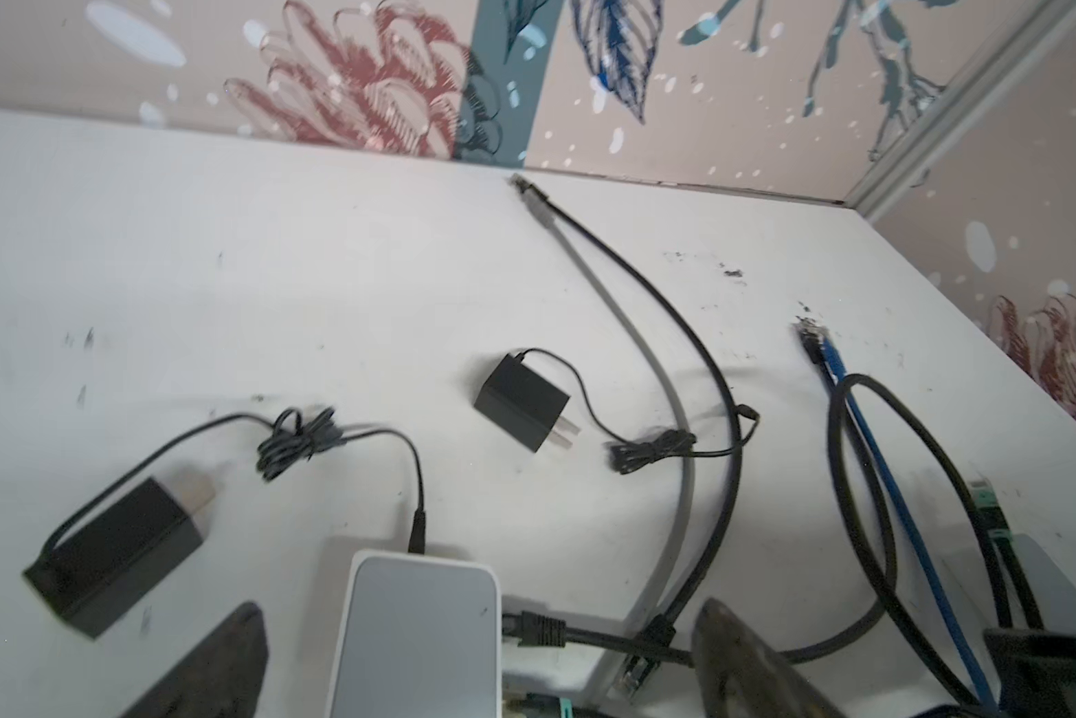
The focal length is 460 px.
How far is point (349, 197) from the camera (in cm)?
39.7
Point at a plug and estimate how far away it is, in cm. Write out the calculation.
Location: (517, 401)
Edge pixels: (489, 377), (557, 429)
Size in the image = √((557 − 489)² + (429 − 377)²) = 86 px
Physical size ≈ 5.0 cm
Distance = focal length × physical size / size in the image = 460 × 5.0 / 86 = 26.7 cm
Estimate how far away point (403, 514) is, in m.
0.249
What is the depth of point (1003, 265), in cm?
58.4
